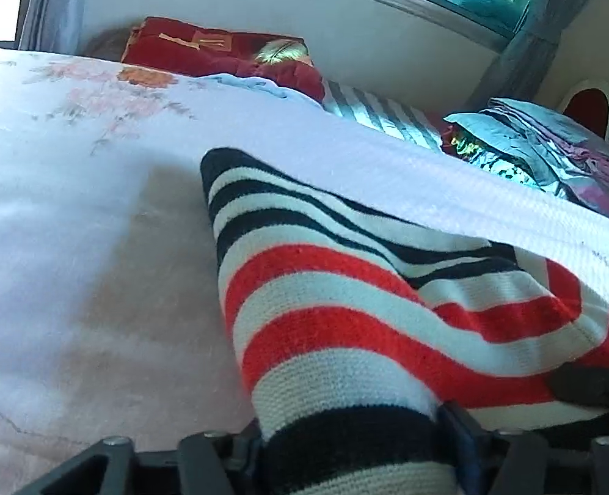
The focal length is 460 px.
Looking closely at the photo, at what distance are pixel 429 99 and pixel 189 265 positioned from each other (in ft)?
6.15

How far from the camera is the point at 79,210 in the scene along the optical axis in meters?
0.23

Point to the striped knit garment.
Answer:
(350, 319)

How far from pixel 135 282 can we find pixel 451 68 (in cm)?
192.0

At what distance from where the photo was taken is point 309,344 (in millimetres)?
125

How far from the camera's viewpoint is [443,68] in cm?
179.9

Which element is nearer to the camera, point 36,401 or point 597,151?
point 36,401

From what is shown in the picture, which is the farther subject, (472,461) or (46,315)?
(46,315)

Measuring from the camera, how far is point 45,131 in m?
0.28

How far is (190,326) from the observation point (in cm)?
19.4

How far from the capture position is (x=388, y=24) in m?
1.67

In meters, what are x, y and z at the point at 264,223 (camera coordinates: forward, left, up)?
(0.178, 0.016, 0.010)

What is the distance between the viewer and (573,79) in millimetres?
1796

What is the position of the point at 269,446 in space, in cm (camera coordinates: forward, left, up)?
(10.8, 1.0, -5.0)

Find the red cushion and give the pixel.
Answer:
[222, 57]

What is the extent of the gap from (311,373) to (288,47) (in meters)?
1.53

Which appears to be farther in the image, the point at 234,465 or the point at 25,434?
the point at 25,434

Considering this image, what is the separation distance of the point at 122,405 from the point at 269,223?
9.0 cm

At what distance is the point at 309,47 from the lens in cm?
167.6
